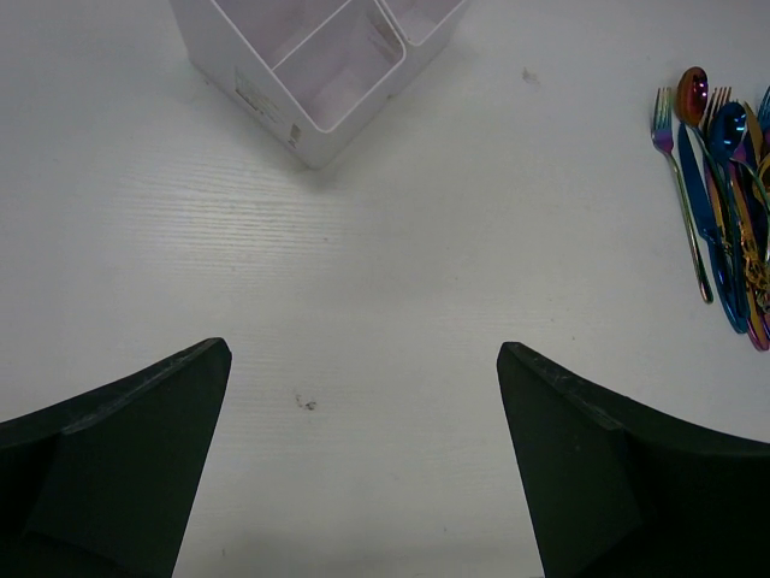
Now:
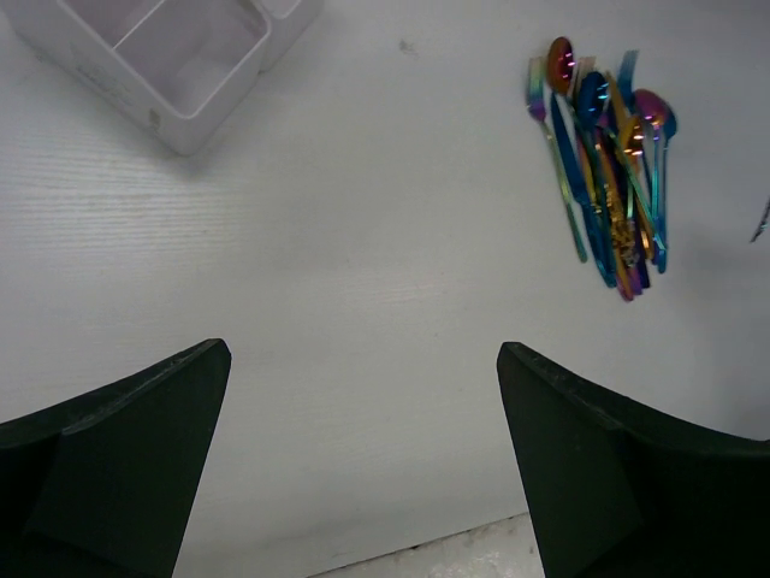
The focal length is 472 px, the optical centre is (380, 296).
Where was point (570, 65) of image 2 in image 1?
[704, 96]
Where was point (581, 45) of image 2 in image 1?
[717, 75]
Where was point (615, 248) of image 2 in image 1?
[748, 291]
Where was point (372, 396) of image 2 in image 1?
[469, 416]
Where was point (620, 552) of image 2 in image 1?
on the gripper
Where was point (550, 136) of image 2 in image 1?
[676, 169]
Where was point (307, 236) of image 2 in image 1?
[419, 251]
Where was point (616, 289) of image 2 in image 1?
[747, 335]
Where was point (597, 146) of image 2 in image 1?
[731, 181]
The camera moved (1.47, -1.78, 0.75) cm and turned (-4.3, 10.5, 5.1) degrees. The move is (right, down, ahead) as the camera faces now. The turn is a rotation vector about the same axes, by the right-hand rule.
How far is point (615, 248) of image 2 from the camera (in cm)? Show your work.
In image 1: (748, 291)
Lens distortion: small
Without the rotation = (748, 291) rotated by (4.3, -10.5, -5.1) degrees = (624, 232)
Shift in y = 232 - 248 = -16 px
Pixels from centre = 232 - 296 = -64 px
Depth = (focal length * move down - pixels from centre * move ahead) / shift = (472 * (-1.78) - (-64) * 0.75) / (-16) = (-840.16 - (-48)) / (-16) = -792.16 / (-16) = 49.5 cm
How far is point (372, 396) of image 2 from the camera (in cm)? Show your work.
In image 1: (469, 416)
Lens distortion: small
Without the rotation = (469, 416) rotated by (4.3, -10.5, -5.1) degrees = (389, 373)
Shift in y = 373 - 396 = -23 px
Pixels from centre = 373 - 296 = 77 px
Depth = (focal length * move down - pixels from centre * move ahead) / shift = (472 * (-1.78) - 77 * 0.75) / (-23) = (-840.16 - 57.75) / (-23) = -897.91 / (-23) = 39.0 cm
